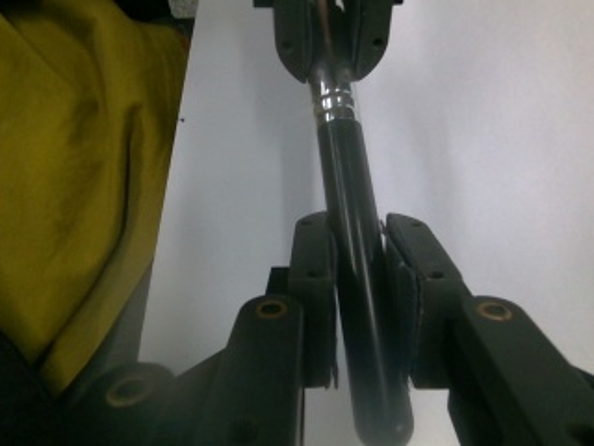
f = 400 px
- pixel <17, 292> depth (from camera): 21.8 cm
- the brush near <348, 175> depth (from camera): 9.1 cm
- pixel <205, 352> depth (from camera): 15.9 cm
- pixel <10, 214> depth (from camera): 21.9 cm
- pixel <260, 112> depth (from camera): 18.1 cm
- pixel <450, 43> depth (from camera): 17.9 cm
